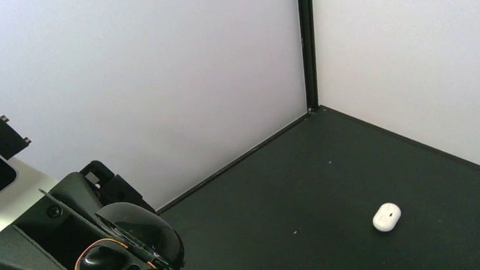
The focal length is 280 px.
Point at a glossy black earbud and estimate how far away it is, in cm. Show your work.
Position in the image: (102, 261)
Edge pixels: (79, 269), (122, 254)
Size in the image = sqrt((122 - 79)^2 + (269 - 254)^2) = 46 px
True size ≈ 1.8 cm
Distance from the camera = focal length * true size / size in the image = 280 * 1.8 / 46 = 11.0 cm
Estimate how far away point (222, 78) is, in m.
0.74
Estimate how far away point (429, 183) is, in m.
0.62
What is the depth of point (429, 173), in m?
0.64
